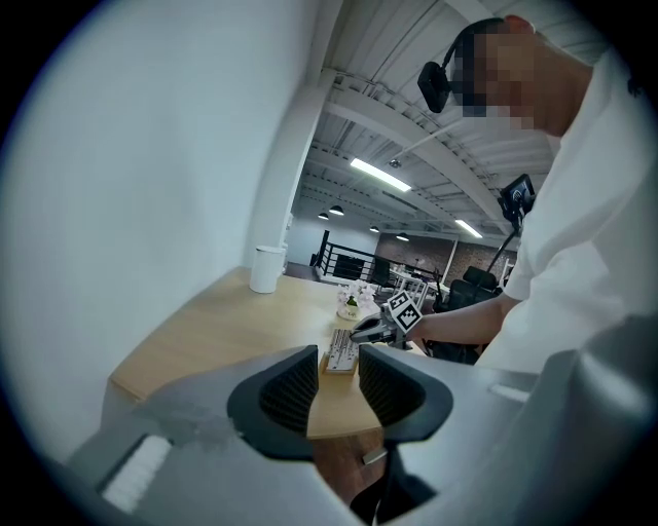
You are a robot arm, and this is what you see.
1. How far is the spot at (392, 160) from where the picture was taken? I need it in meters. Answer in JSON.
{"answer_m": 1.97}
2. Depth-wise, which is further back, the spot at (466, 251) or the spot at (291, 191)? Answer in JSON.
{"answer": "spot at (466, 251)"}
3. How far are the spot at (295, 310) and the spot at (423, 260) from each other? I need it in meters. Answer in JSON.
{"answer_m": 4.76}
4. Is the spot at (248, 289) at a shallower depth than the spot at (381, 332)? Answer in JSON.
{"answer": false}
